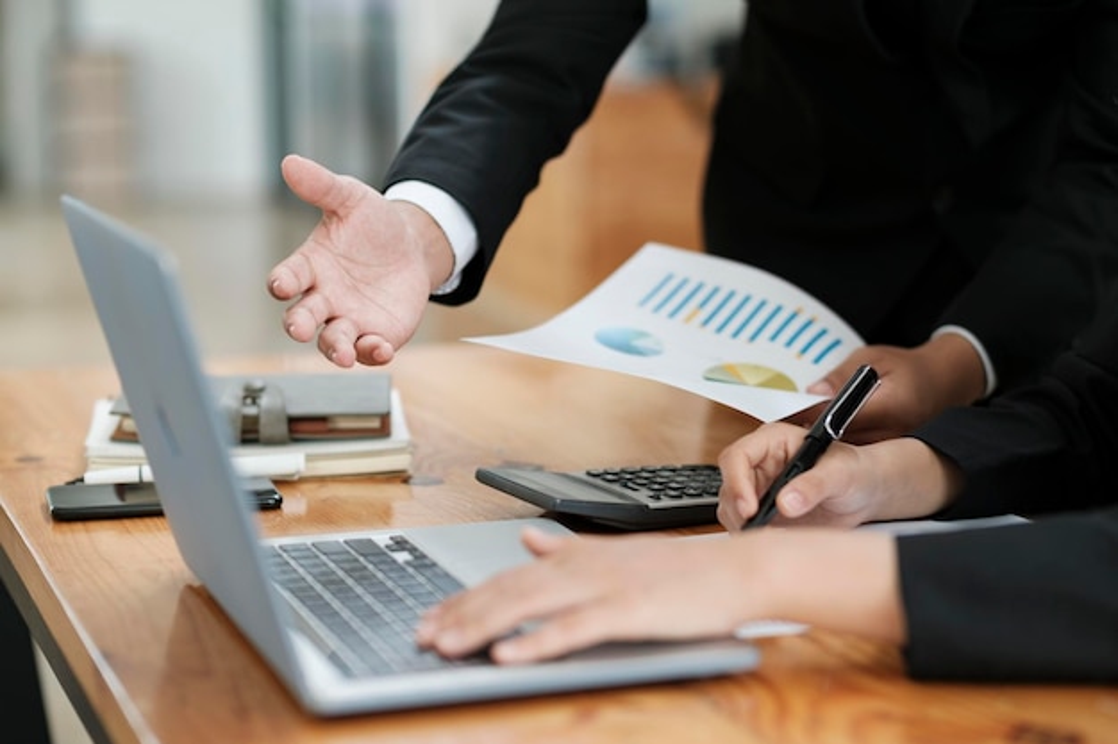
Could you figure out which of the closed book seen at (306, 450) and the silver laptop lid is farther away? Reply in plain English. the closed book
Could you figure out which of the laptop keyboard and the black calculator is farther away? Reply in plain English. the black calculator
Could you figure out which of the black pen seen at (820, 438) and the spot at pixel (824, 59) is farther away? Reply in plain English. the spot at pixel (824, 59)
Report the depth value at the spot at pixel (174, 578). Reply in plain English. I'd say 4.1 ft.
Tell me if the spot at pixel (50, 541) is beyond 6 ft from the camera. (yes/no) no
